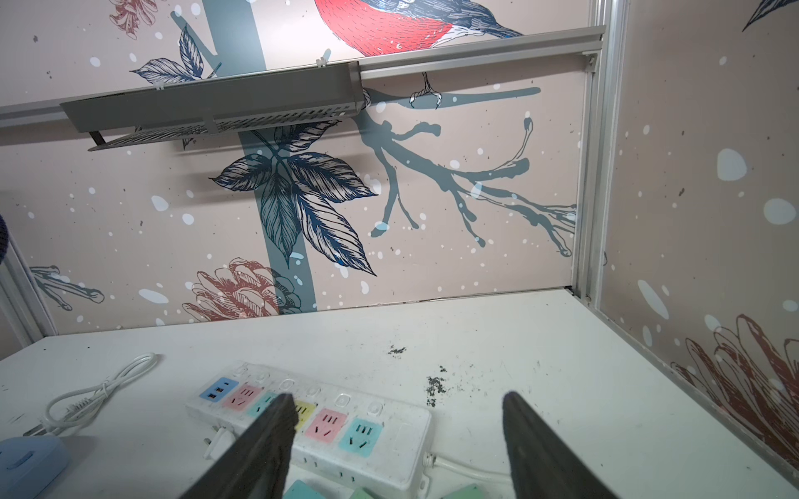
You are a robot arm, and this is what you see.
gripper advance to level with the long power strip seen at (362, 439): 0.10 m
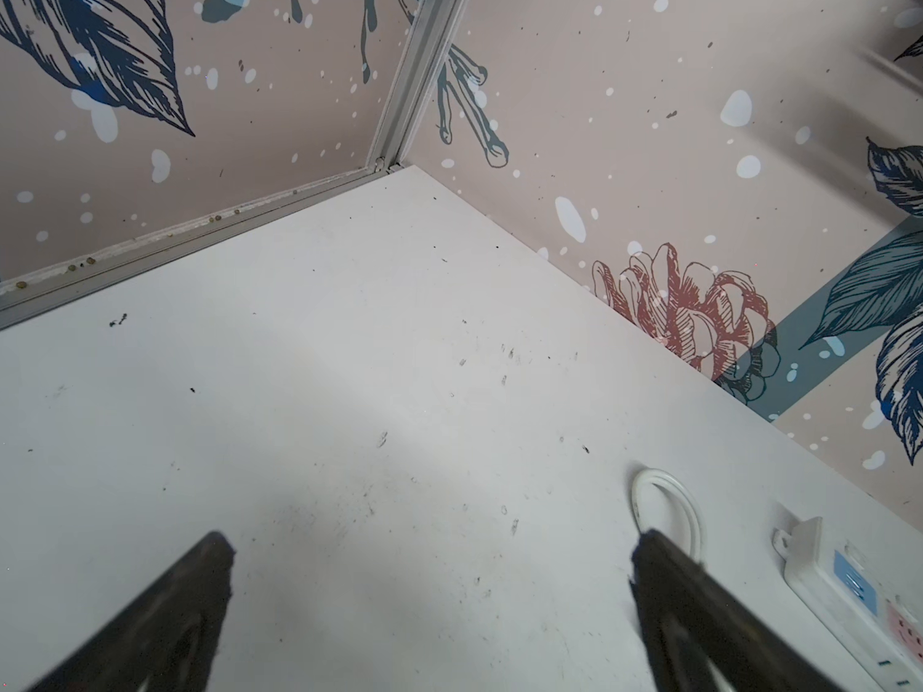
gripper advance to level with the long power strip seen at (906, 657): 0.10 m
